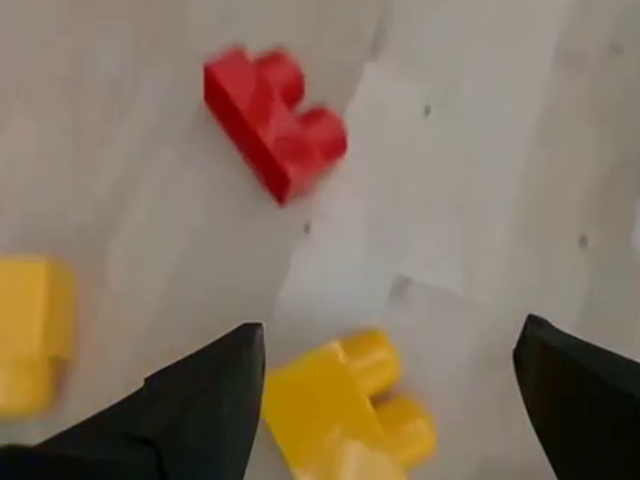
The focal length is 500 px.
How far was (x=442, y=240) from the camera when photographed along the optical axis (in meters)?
0.238

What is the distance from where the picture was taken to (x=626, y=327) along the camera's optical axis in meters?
0.240

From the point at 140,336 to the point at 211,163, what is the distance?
83 millimetres

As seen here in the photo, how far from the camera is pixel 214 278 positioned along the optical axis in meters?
0.221

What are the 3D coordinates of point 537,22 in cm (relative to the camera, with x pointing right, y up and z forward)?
(12.0, 12.0, 26.9)

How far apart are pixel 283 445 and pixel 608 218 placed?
0.652ft

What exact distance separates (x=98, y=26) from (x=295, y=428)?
20.2 cm

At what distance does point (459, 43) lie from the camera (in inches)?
10.24

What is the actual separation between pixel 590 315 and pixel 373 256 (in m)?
0.114

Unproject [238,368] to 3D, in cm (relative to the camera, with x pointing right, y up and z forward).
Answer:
(-1.4, -2.2, 8.5)

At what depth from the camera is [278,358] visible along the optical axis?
8.58 inches

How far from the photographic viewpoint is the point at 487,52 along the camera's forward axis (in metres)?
0.261

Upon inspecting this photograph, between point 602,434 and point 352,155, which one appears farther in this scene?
point 352,155

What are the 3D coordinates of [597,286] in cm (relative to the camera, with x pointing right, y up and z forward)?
(14.1, -2.3, 24.3)

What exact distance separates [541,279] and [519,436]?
0.076 m

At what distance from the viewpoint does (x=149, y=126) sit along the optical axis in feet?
0.758

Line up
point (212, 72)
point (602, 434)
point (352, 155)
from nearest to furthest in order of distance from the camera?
point (602, 434) → point (212, 72) → point (352, 155)

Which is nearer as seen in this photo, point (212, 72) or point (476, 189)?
point (212, 72)

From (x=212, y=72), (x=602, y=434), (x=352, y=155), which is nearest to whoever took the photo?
(x=602, y=434)

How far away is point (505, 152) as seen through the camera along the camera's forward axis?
0.823 feet

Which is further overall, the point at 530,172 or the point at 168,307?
the point at 530,172

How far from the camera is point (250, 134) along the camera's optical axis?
20.9 centimetres

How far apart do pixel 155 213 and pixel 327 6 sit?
0.445 feet
